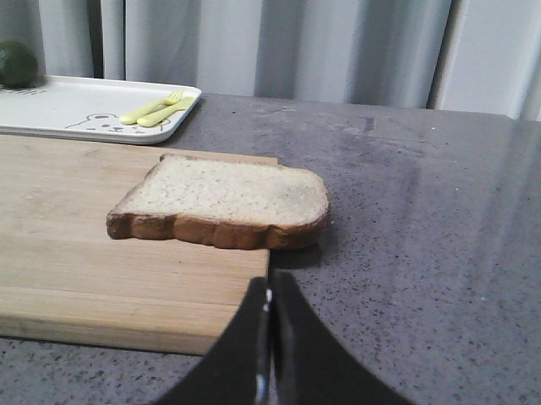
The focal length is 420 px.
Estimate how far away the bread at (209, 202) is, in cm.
28.3
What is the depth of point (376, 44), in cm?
72.6
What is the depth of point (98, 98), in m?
0.62
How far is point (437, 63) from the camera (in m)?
0.73
